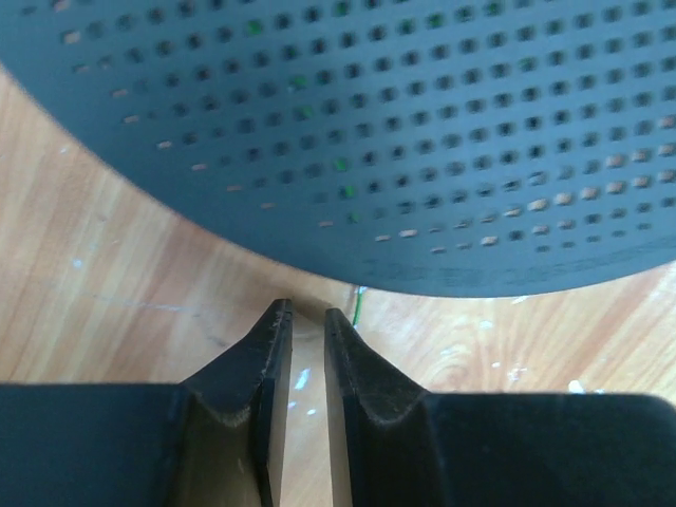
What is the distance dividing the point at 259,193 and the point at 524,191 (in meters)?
0.045

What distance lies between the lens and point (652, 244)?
0.085m

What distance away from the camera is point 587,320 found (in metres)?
0.163

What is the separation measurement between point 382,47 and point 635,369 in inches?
6.26

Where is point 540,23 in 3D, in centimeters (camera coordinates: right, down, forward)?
(3.2, -3.6, 7.4)

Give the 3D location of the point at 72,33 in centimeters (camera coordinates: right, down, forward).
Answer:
(-4.0, -3.3, 6.6)

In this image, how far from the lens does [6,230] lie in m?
0.136

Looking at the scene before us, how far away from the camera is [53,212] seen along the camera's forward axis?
136mm

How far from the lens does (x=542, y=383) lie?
168 millimetres

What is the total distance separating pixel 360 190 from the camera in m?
0.077

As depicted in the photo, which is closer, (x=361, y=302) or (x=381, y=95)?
(x=381, y=95)

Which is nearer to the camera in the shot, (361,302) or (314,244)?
(314,244)

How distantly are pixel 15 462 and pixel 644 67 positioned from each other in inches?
3.84

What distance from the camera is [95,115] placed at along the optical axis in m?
0.069

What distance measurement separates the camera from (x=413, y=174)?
0.077 m

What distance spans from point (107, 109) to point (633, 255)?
9.4cm

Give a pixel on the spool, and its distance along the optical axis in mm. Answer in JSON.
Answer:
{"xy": [405, 138], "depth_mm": 76}
